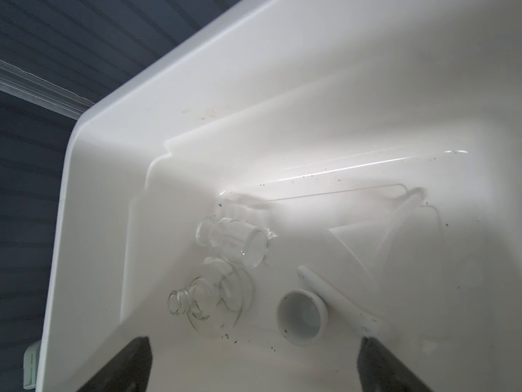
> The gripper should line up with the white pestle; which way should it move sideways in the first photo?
Right
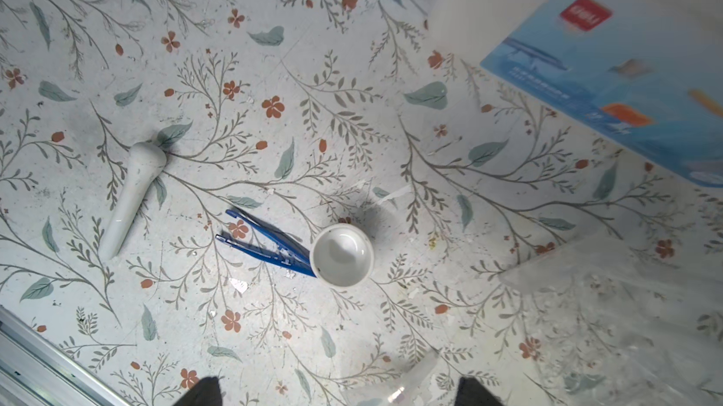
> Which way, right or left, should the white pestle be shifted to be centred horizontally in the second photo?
Right
